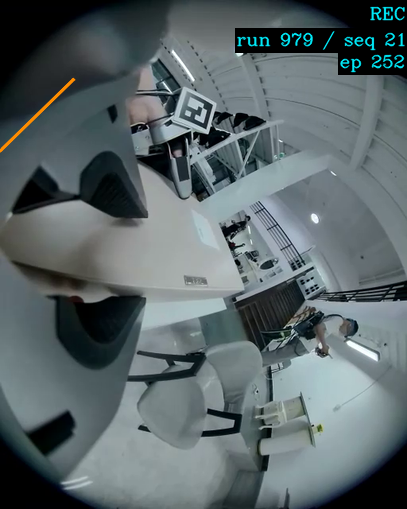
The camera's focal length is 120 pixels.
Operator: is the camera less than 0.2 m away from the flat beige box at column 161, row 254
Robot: yes
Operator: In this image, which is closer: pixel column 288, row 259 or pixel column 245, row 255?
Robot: Checking pixel column 288, row 259 against pixel column 245, row 255, the one with less depth is pixel column 245, row 255.
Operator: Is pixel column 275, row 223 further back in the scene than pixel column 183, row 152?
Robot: yes
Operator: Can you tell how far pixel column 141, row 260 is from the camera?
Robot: Along the camera's viewing axis, pixel column 141, row 260 is 0.09 m out.
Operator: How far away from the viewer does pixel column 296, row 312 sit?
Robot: The camera is separated from pixel column 296, row 312 by 3.94 m.
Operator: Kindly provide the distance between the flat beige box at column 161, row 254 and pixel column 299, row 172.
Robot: A string stretched from the flat beige box at column 161, row 254 to pixel column 299, row 172 would measure 1.81 m.
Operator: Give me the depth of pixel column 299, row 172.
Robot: From the viewpoint of this photo, pixel column 299, row 172 is 1.02 m away.
